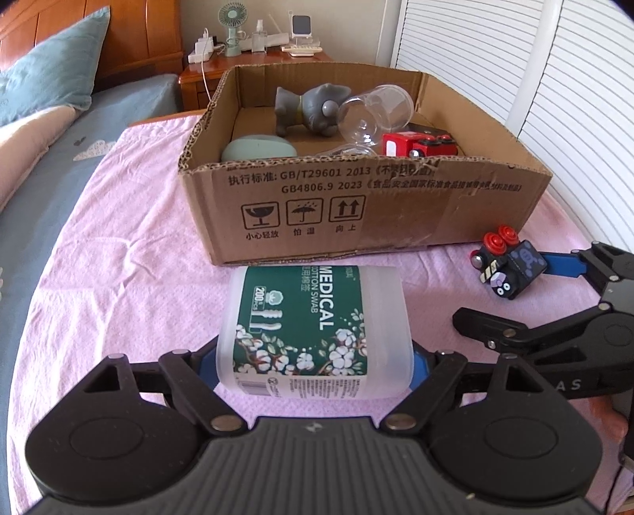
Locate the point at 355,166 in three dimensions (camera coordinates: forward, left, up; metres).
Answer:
(0.142, -0.021, 0.050)

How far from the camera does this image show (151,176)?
25.0 cm

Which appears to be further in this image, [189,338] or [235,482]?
[189,338]

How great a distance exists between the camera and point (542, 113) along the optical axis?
0.407m

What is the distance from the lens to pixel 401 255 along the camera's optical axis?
0.205 metres

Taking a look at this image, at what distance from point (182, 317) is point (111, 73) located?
1060mm

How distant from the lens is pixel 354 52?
1.017 m

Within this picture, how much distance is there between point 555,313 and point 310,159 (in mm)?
223

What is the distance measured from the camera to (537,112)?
16.49 inches

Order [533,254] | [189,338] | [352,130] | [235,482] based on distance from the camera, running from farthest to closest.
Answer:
[352,130]
[533,254]
[189,338]
[235,482]

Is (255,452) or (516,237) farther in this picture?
(516,237)

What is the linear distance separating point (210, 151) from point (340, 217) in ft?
0.333

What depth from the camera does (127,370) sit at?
0.247 ft

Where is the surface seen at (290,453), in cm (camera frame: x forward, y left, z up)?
(5.0, 0.5, -3.7)

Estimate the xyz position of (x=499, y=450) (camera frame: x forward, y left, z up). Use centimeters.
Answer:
(4.3, -3.8, -3.8)

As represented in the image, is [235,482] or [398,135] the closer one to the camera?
[235,482]

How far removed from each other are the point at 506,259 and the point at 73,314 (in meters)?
0.310

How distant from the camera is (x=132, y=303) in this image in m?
0.168

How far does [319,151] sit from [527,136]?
53.7cm

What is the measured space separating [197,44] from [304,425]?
1071 mm

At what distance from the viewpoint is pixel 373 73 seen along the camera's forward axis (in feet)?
1.020

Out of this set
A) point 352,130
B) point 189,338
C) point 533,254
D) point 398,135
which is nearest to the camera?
point 189,338

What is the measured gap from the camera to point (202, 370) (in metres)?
0.105
